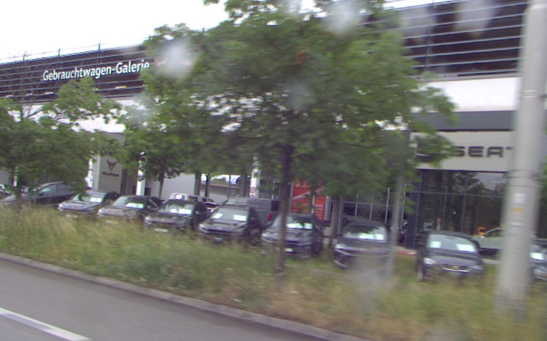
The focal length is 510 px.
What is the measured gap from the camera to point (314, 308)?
28.1ft

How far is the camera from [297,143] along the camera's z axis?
8.99 meters

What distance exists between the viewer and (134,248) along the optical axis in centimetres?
1047

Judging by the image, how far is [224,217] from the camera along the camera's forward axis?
20.5m

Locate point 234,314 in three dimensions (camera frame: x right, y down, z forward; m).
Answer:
(-0.67, 2.38, 8.51)

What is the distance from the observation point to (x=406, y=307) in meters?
7.72

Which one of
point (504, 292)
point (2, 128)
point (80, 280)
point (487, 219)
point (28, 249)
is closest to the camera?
point (504, 292)

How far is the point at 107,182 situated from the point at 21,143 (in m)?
15.8

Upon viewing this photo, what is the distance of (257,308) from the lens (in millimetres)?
8492

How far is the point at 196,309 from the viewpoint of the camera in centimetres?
886

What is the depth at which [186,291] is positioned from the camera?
376 inches

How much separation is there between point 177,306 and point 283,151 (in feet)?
12.1

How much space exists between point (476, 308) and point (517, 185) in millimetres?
2036

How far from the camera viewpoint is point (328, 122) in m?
9.60

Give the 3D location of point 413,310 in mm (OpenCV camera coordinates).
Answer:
(2213, 2139, 7880)

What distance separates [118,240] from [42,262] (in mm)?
1738

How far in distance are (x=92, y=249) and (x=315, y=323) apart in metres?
6.40

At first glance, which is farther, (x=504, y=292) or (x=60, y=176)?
(x=60, y=176)

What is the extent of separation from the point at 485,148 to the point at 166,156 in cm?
1565

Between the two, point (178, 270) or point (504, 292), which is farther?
point (178, 270)

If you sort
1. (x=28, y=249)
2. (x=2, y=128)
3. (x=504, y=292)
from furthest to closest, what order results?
1. (x=2, y=128)
2. (x=28, y=249)
3. (x=504, y=292)

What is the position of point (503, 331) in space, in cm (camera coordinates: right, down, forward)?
(323, 216, 693)

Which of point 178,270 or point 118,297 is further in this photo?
point 178,270
